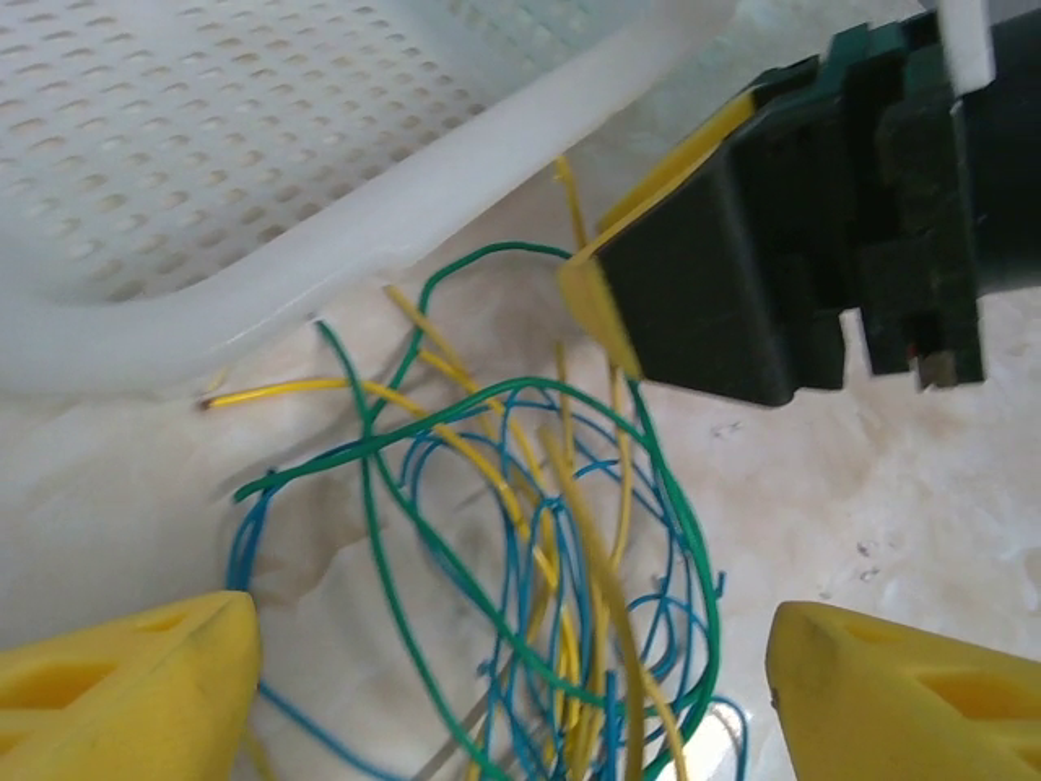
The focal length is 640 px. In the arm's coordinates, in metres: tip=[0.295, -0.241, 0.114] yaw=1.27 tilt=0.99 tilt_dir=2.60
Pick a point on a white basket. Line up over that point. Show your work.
White basket: at (215, 161)
Where the gripper would land: (395, 679)
Error right in the image ~ -0.079 m
Error up in the image ~ 0.161 m
Image right, in the arm's axes = (cos(yaw), sin(yaw)) = (cos(1.27), sin(1.27)) = (0.296, 0.955)
Image up, in the arm's axes = (-sin(yaw), cos(yaw)) = (-0.955, 0.296)
Move = error right * image right + error up * image up = -0.079 * (0.296, 0.955) + 0.161 * (-0.955, 0.296) = (-0.177, -0.028) m
Goal = tip + move = (0.295, -0.241) + (-0.177, -0.028) = (0.118, -0.269) m
Length of the move = sqrt((-0.177)**2 + (-0.028)**2) = 0.179 m
Lined up before moving (within 0.02 m)? 0.179 >= 0.02, so no
